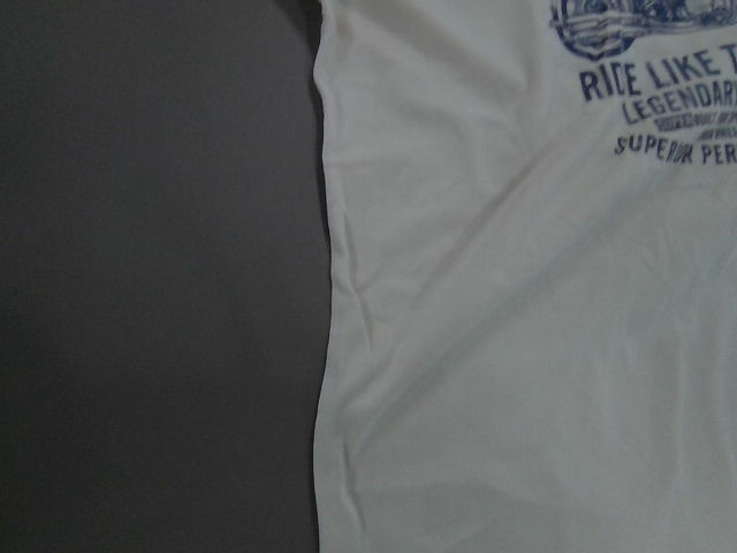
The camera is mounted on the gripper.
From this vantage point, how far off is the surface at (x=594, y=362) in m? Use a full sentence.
The distance from the camera to the surface at (x=594, y=362) is 0.253 metres.
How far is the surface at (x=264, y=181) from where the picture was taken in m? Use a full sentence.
Seen from the camera, the surface at (x=264, y=181) lies at a depth of 0.225 metres.
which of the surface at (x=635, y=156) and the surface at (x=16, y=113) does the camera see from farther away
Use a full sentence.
Given the surface at (x=635, y=156) and the surface at (x=16, y=113), the farther one from the lens is the surface at (x=635, y=156).
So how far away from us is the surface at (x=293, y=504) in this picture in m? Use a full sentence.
The surface at (x=293, y=504) sits 0.219 metres from the camera.
